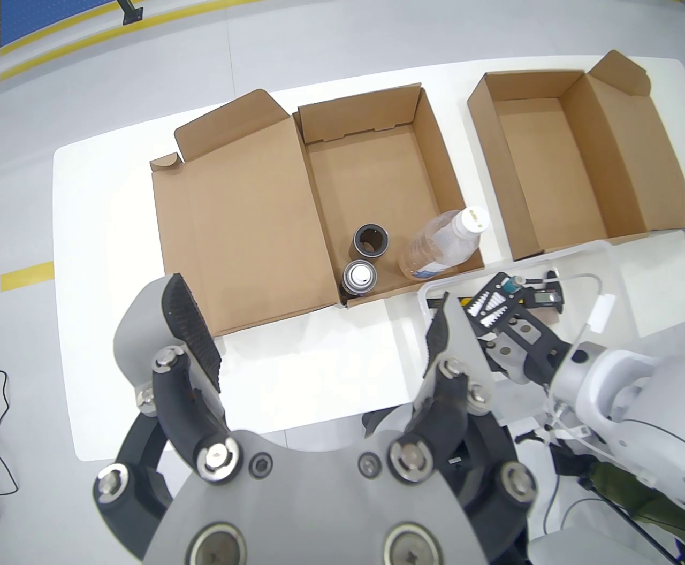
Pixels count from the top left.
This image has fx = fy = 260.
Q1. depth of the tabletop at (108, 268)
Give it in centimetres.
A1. Approx. 43.9 centimetres

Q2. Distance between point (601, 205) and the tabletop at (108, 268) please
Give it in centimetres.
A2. Approx. 90.5 centimetres

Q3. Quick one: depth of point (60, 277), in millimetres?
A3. Approx. 438 millimetres

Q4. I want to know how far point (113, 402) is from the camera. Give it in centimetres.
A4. Approx. 41.2 centimetres

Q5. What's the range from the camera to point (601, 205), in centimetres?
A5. Approx. 43.6 centimetres

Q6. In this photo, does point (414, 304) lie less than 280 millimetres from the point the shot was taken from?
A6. No

